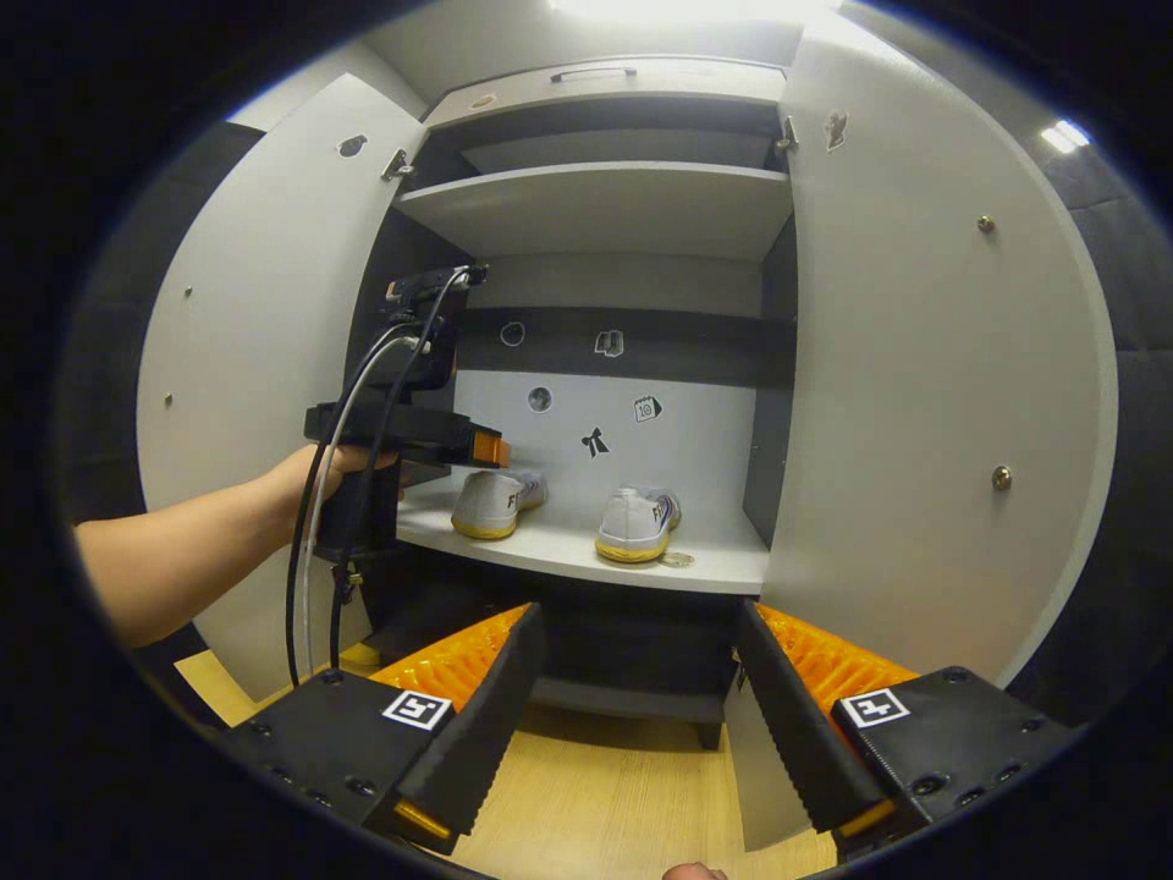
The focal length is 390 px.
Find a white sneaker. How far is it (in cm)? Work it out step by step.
Position in the image: (642, 517)
Endpoints: (604, 515), (669, 533)
Size in the image = sqrt((669 - 604)^2 + (533 - 515)^2) = 67 px
Physical size: about 6.5 cm
Depth = focal length * physical size / size in the image = 390 * 6.5 / 67 = 37.8 cm
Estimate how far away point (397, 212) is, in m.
0.34
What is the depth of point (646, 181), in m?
0.34
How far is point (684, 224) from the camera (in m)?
0.45
